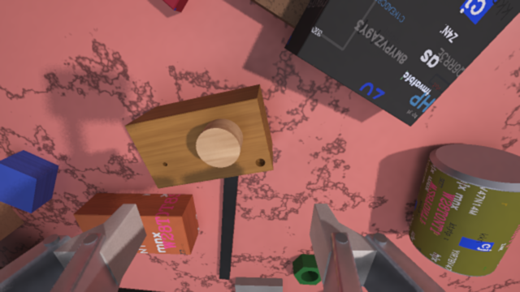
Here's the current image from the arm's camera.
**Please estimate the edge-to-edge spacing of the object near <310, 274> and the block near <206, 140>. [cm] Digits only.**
18.2

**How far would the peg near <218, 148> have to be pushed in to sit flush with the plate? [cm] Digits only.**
1.9

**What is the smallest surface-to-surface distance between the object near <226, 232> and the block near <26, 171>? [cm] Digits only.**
19.8

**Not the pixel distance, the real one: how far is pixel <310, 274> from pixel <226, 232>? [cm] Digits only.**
14.2

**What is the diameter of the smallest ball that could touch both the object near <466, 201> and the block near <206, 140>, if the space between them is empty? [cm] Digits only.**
14.8

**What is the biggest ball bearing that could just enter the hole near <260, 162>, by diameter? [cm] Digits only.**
0.8

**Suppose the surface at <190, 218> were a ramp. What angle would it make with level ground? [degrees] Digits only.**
90

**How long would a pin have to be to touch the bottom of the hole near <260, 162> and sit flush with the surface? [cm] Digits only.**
0.7

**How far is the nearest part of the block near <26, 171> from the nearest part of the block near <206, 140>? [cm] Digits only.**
14.7

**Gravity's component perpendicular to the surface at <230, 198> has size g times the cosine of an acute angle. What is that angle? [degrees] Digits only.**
0

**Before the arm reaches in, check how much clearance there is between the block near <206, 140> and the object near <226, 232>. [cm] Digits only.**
1.0

